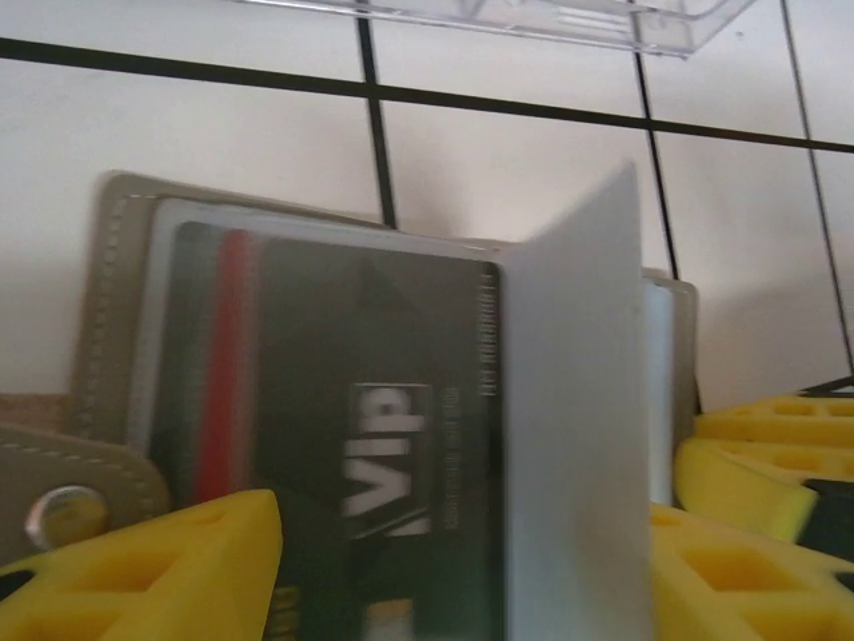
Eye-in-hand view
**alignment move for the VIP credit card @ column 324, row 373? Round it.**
2 cm to the left / 2 cm up.

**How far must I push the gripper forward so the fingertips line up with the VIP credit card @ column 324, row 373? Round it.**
2 cm.

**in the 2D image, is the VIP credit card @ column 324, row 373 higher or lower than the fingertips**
Higher.

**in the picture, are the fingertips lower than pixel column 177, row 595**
No.

